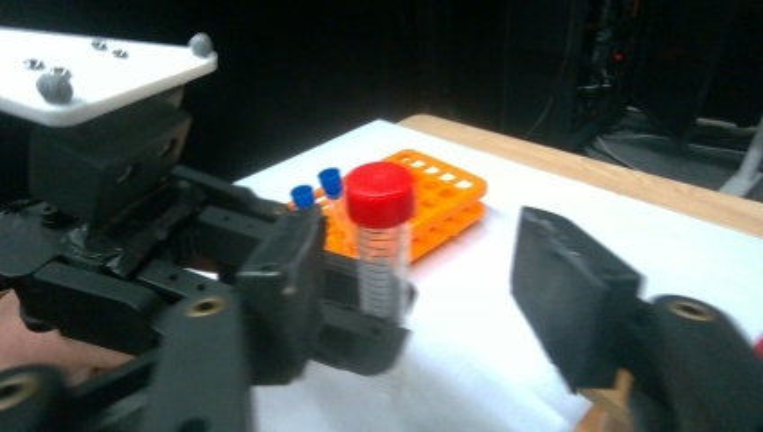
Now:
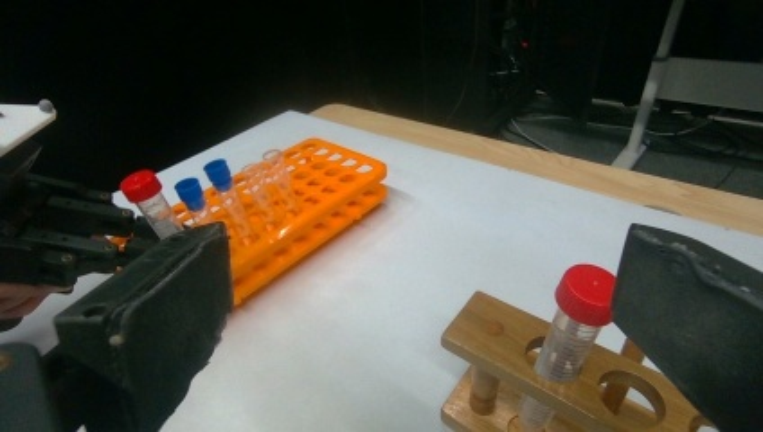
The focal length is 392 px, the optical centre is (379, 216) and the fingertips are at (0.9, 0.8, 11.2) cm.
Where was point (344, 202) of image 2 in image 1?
[442, 217]
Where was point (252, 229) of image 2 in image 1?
[353, 238]
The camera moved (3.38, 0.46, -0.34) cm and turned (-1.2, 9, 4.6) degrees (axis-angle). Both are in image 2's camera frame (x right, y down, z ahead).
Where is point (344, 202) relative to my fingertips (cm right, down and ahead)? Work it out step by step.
Match in image 1: (442, 217)
Lens distortion: small
Without the rotation = (442, 217) rotated by (1.2, -9, -4.6) degrees = (380, 206)
Disparity in x = 380 - 344 = 36 px
Pixels from centre = 380 - 379 = 1 px
Depth = (focal length · move right - pixels from centre · move ahead) / disparity = (392 · 3.38 - 1 · (-0.34)) / 36 = (1324.96 - (-0.34)) / 36 = 1325.3 / 36 = 36.8 cm
Right of the camera = (x - centre x) · depth / focal length = (344 - 379) · 36.8 / 392 = -3.3 cm
Down from the camera = (y - centre y) · depth / focal length = (202 - 216) · 36.8 / 392 = -1.3 cm
From the fingertips = (right, down, depth) - fingertips = (-3.3, -1.3, 36.8) - (0.9, 0.8, 11.2) = (-4.2, -2.1, 25.6) cm
If I closed now, would that point be between the fingertips? no
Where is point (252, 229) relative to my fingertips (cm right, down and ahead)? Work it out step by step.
Match in image 1: (353, 238)
Lens distortion: small
Without the rotation = (353, 238) rotated by (1.2, -9, -4.6) degrees = (292, 235)
Disparity in x = 292 - 252 = 40 px
Pixels from centre = 292 - 379 = -87 px
Depth = (focal length · move right - pixels from centre · move ahead) / disparity = (392 · 3.38 - (-87) · (-0.34)) / 40 = (1324.96 - 29.58) / 40 = 1295.38 / 40 = 32.4 cm
Right of the camera = (x - centre x) · depth / focal length = (252 - 379) · 32.4 / 392 = -10.5 cm
Down from the camera = (y - centre y) · depth / focal length = (229 - 216) · 32.4 / 392 = 1.1 cm
From the fingertips = (right, down, depth) - fingertips = (-10.5, 1.1, 32.4) - (0.9, 0.8, 11.2) = (-11.4, 0.3, 21.2) cm
If I closed now, would that point be between the fingertips? no
